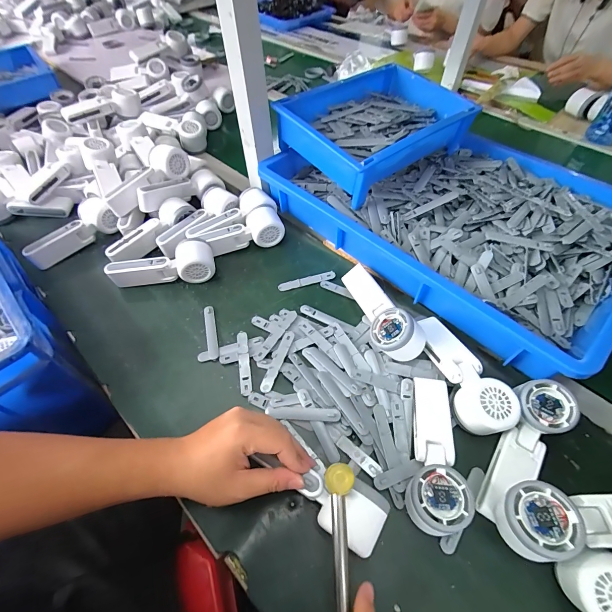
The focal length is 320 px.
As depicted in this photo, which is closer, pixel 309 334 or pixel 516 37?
pixel 309 334

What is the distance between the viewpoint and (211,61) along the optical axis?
107.1 cm

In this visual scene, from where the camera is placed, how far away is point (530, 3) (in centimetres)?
112.0

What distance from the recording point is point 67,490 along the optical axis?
0.293 metres

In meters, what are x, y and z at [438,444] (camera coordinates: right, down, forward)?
(0.151, 0.157, 0.369)

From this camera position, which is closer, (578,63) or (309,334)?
(309,334)

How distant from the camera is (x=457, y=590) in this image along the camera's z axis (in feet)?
1.044

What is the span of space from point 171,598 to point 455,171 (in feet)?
2.442

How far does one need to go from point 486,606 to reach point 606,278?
17.54 inches

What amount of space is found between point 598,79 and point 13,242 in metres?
1.498

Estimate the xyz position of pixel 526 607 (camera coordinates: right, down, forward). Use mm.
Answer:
(211, 288, 310)

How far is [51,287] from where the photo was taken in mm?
561

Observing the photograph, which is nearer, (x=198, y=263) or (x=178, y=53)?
(x=198, y=263)

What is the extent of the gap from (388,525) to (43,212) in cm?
80.4

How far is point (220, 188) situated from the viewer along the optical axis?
0.622 meters

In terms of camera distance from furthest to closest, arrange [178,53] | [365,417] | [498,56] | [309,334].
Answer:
[498,56], [178,53], [309,334], [365,417]

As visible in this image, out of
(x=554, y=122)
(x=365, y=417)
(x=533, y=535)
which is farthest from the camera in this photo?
(x=554, y=122)

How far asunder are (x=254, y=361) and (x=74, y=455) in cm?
22.3

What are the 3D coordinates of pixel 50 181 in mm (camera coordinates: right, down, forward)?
(-508, -248, 645)

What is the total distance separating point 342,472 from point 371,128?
53.8 centimetres

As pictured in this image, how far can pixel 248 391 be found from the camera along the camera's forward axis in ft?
1.428

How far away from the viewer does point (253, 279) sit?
55.9 cm

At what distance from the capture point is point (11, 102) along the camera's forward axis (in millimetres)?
920
